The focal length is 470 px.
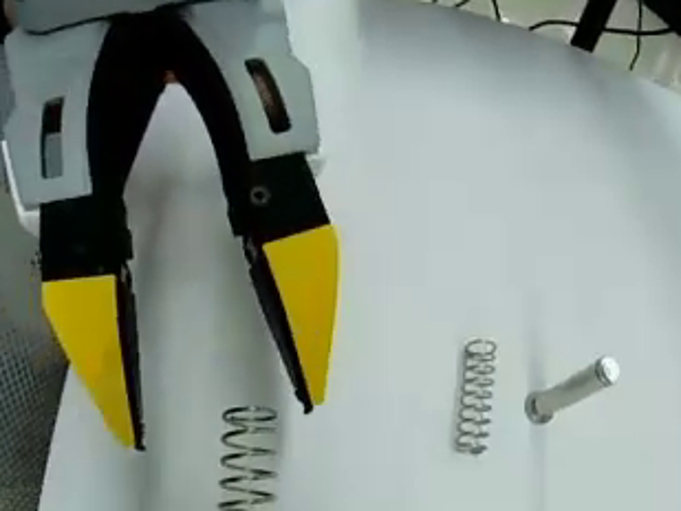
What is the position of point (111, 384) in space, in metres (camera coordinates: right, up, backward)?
(-0.056, -0.031, -0.101)

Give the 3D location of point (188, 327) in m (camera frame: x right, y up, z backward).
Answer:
(-0.069, -0.032, -0.203)

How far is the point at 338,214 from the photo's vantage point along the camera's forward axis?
0.25 m

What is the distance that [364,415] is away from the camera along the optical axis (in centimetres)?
19.3

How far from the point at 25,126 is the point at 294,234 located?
0.08 metres

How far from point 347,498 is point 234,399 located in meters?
0.06

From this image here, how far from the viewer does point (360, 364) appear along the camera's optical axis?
0.21m

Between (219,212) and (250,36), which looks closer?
(250,36)

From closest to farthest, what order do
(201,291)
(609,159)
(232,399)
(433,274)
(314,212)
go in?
(314,212)
(232,399)
(201,291)
(433,274)
(609,159)

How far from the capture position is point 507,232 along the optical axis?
10.48 inches

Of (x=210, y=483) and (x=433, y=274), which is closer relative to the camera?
(x=210, y=483)

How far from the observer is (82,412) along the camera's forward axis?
17.3cm

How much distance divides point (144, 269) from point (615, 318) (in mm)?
270

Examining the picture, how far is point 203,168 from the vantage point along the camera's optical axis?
26.0 centimetres

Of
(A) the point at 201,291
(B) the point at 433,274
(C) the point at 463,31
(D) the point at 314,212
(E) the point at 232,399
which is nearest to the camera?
(D) the point at 314,212

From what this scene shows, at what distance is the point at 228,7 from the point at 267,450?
163mm

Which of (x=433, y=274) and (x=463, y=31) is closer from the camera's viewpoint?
(x=433, y=274)

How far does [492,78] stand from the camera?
1.197 ft

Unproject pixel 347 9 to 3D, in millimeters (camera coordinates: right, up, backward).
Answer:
(19, 230, -397)

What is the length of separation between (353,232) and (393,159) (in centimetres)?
6.5

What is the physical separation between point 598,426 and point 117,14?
0.27m

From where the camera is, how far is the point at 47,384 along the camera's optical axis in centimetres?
21.0

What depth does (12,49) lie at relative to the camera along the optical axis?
0.345 ft
